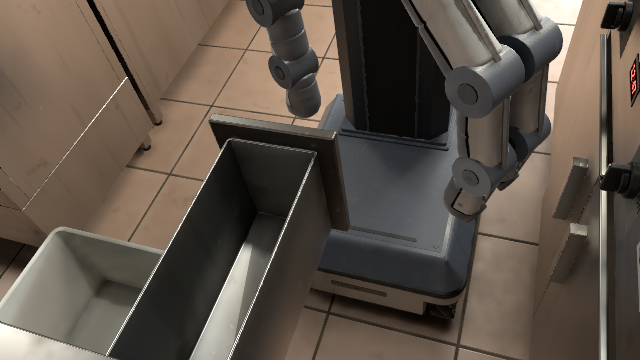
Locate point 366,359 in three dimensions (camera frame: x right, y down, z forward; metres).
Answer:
(0.114, 0.440, 1.271)

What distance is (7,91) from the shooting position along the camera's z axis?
4.001ft

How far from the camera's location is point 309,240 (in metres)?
0.587

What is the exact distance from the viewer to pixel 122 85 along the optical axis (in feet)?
5.229

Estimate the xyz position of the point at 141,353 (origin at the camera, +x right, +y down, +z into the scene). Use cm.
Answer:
(-17.0, 16.5, 49.3)

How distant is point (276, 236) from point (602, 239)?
1.395ft

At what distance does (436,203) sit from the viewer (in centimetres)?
121.8

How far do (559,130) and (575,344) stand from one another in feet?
2.537

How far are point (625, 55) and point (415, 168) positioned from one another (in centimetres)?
60.6

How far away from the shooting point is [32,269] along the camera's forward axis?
49.11 inches

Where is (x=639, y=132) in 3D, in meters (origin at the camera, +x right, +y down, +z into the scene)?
(0.373, -0.055, 0.604)

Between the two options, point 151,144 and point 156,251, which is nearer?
point 156,251

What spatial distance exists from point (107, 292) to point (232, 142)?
108.4cm

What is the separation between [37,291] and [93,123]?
0.496m

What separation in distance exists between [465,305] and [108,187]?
1110 millimetres

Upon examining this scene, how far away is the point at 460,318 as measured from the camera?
4.283ft

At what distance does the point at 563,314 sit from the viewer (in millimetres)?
813

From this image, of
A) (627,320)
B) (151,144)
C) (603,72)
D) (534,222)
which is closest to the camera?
(627,320)

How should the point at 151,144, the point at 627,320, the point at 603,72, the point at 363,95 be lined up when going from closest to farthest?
the point at 627,320 < the point at 603,72 < the point at 363,95 < the point at 151,144

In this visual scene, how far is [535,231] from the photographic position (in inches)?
56.31

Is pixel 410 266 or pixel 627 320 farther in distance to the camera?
pixel 410 266

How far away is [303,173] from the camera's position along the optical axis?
0.596 metres

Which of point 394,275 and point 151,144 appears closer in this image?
point 394,275
